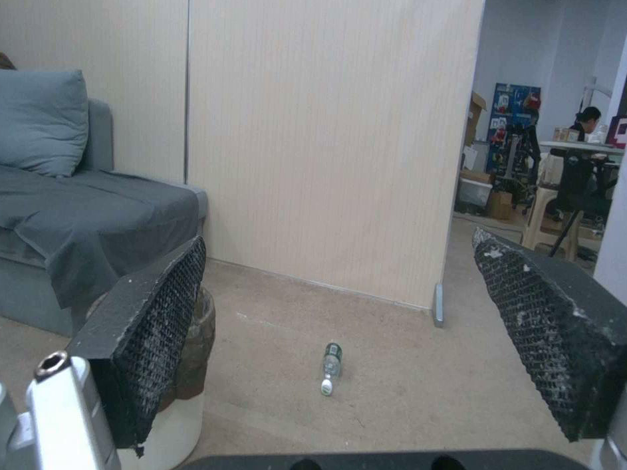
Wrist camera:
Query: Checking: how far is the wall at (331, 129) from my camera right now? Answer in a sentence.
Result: The picture puts the wall at (331, 129) at a depth of 144 cm.
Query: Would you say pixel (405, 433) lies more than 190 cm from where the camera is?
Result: Nope
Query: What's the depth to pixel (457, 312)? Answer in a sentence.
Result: The z-distance from the camera to pixel (457, 312) is 154 cm.
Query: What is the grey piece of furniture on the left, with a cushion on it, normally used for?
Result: It is normally used for sitting or lounging on.
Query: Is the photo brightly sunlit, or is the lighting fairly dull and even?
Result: Fairly dull and even
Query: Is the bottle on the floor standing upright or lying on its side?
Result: Lying on its side
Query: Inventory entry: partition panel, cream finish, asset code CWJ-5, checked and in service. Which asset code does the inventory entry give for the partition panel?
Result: The partition panel's asset code is CWJ-5.
